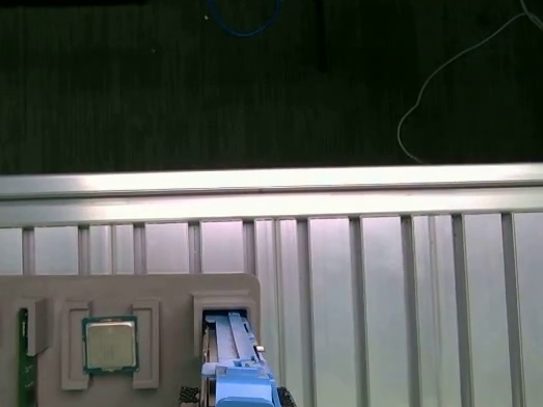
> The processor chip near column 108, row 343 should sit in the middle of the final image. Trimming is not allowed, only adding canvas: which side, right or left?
left
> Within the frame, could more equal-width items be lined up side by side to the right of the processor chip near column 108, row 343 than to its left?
yes
